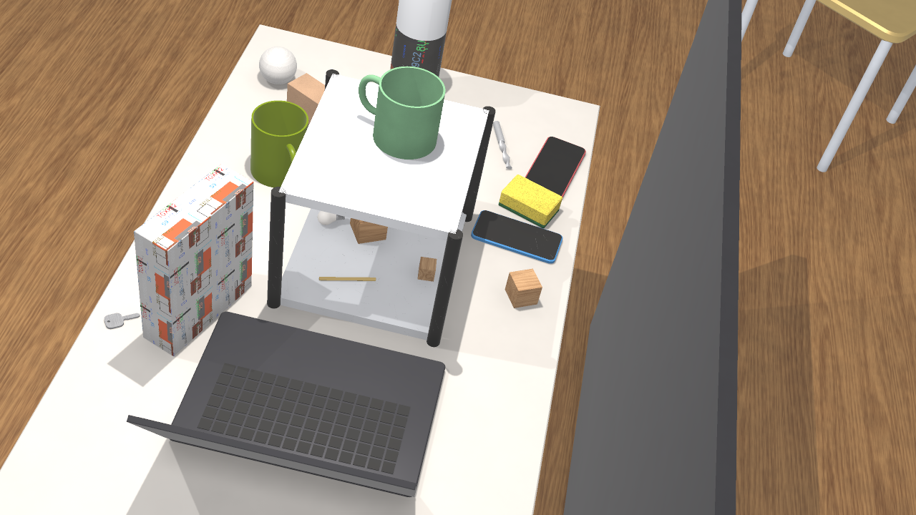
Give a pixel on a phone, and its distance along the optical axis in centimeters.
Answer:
(517, 237), 177.9 centimeters

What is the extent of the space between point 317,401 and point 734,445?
0.618 meters

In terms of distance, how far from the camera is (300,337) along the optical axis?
5.140ft

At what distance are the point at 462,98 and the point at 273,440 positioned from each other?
0.828 meters

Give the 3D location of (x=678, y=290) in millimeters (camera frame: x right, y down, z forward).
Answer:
(300, 44, 1495)

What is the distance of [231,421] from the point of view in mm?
1451

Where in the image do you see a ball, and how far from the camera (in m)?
(278, 65), 1.923 m

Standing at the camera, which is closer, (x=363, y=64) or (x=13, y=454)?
(x=13, y=454)

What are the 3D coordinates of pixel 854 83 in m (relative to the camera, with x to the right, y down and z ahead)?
(1.211, -0.532, 3.360)

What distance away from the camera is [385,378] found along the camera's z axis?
1539 millimetres

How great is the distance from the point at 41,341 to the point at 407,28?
102.8cm

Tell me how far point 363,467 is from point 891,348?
1637 mm

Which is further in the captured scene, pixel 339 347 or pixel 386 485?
pixel 339 347

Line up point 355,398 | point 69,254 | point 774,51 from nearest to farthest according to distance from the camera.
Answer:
point 355,398 < point 69,254 < point 774,51

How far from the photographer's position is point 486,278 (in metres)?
1.717

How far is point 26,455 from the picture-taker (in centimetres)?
138.7

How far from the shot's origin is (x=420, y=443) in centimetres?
147.2

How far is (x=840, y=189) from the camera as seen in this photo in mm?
2988

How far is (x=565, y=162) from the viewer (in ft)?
6.322
